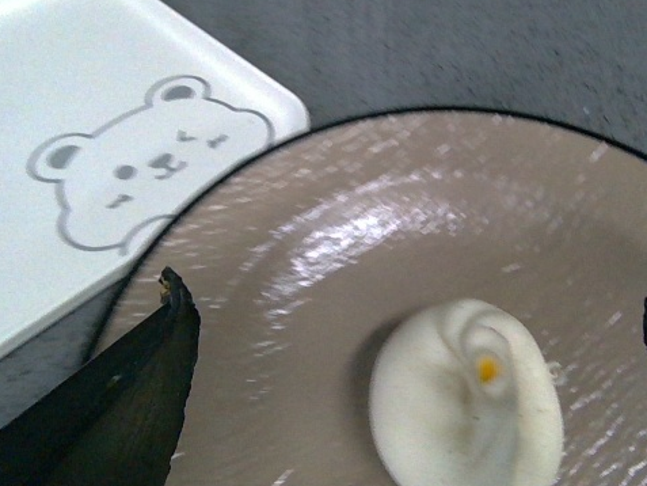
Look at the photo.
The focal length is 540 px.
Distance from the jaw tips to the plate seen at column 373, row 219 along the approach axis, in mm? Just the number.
99

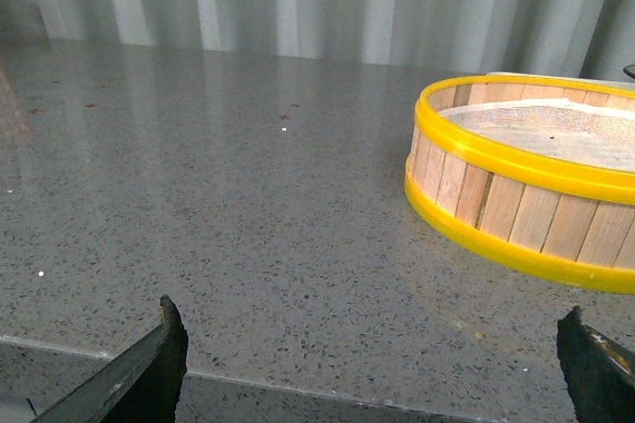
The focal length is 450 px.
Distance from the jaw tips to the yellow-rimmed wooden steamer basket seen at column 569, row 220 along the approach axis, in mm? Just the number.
122

